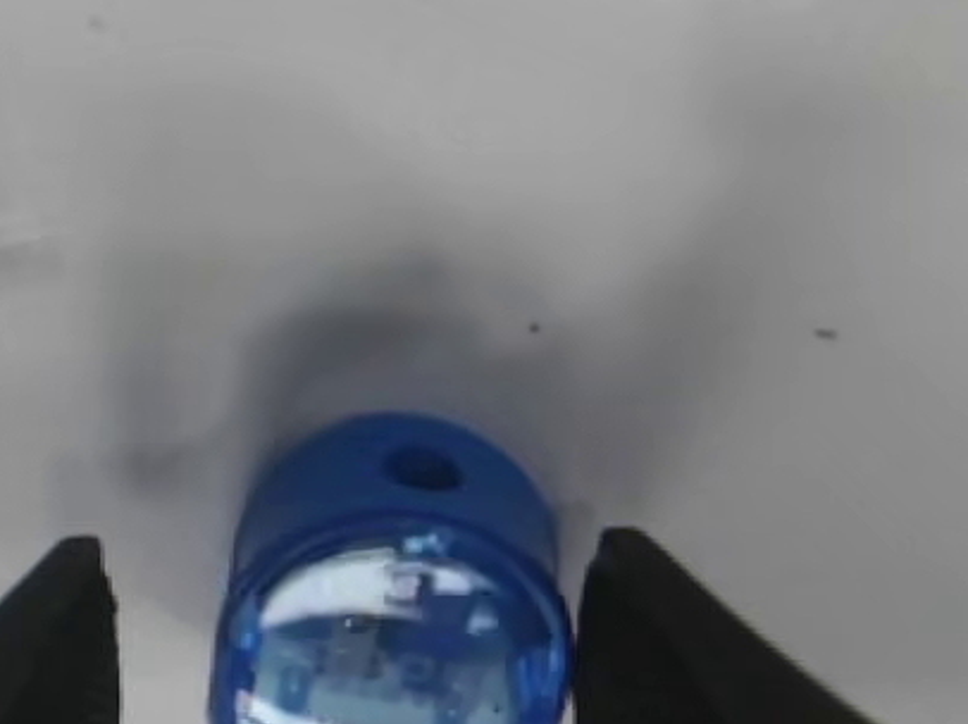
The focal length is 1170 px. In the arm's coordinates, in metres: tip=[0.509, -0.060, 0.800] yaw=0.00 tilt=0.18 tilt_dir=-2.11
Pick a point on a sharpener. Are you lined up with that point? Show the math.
Sharpener: at (394, 613)
Spot straight below the gripper: (339, 570)
Error right in the picture ≈ 0.006 m
Error up in the picture ≈ 0.001 m
Picture right, in the arm's axes = (cos(yaw), sin(yaw)) = (cos(0.00), sin(0.00)) = (1.000, 0.000)
Picture up, in the arm's axes = (-sin(yaw), cos(yaw)) = (0.000, 1.000)
Move = error right · picture right + error up · picture up = 0.006 · (1.000, 0.000) + 0.001 · (0.000, 1.000) = (0.006, 0.001) m
Target = tip + move = (0.509, -0.060) + (0.006, 0.001) = (0.515, -0.059) m
Distance to move = √(0.006² + 0.001²) = 0.006 m
Lined up (within 0.02 m)? 0.006 < 0.02, so yes
